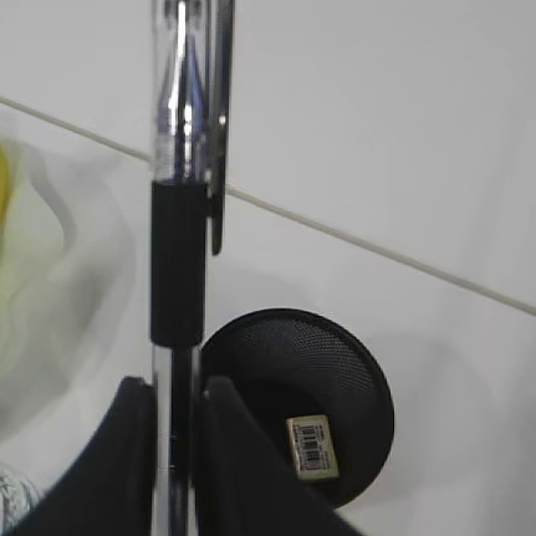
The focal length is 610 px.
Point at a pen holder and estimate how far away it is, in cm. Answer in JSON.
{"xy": [340, 367], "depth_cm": 28.1}
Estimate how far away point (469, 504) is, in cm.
32.1
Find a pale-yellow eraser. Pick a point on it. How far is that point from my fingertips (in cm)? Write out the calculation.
Where the fingertips would meet: at (172, 395), depth ≈ 12.1 cm
Pale-yellow eraser: at (311, 444), depth ≈ 32.3 cm
Forward = object depth - fingertip depth = 32.3 - 12.1 = 20.2 cm
Right of the fingertips ≈ 7.2 cm
Down from the fingertips ≈ 6.8 cm
Total distance = sqrt(forward^2 + right^2 + down^2) = sqrt(20.2^2 + 7.2^2 + 6.8^2) = 22.5 cm
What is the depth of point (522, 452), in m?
0.33
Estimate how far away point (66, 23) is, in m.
0.51
